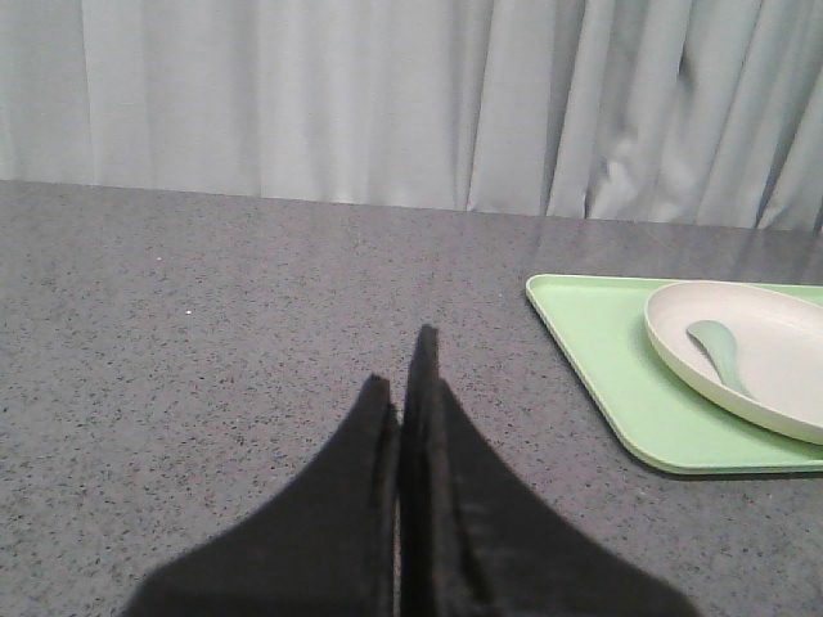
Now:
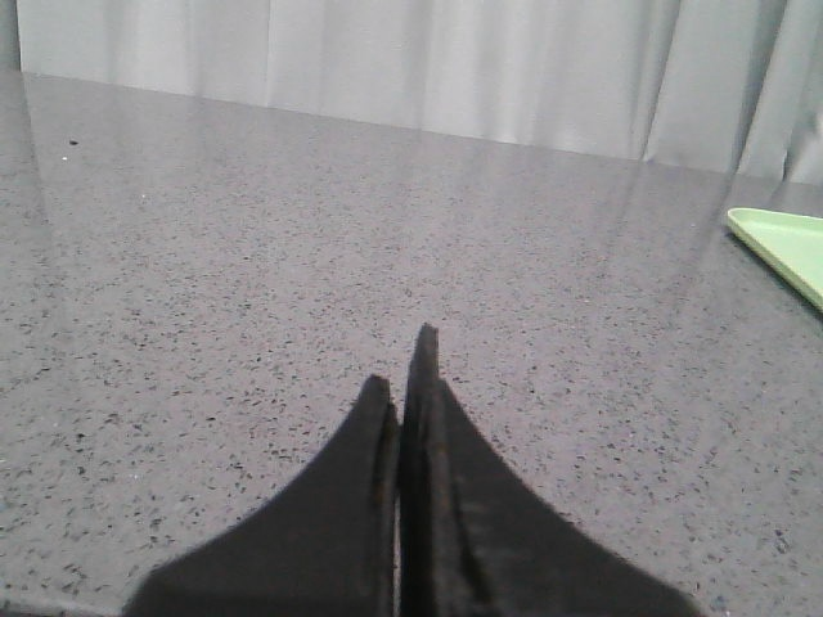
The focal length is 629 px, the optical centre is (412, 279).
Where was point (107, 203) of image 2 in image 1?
out of view
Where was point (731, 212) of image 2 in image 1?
[529, 281]
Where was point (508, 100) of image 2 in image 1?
[340, 165]
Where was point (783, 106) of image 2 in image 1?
[579, 156]
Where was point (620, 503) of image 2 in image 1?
out of view
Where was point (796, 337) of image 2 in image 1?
[566, 424]
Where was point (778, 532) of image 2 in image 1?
out of view
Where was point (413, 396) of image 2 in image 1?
on the gripper
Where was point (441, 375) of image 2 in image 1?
hidden
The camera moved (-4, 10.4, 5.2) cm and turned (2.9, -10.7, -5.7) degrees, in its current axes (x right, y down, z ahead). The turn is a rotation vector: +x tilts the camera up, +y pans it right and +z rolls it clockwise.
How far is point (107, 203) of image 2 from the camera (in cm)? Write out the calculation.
Match in image 1: out of view, so can't triangulate
Estimated depth ≈ 40.8 cm
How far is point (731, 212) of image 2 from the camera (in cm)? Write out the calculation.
Match in image 1: (529, 281)
Lens distortion: small
Without the rotation = (529, 281) rotated by (-2.9, 10.7, 5.7) degrees = (654, 332)
Shift in y = 332 - 212 = 120 px
Pixels from centre = 332 - 279 = 53 px
Depth = (focal length × move down - pixels from centre × move ahead) / shift = (629 × 10.4 - 53 × 5.2) / 120 = (6541.6 - 275.6) / 120 = 6266 / 120 = 52.2 cm
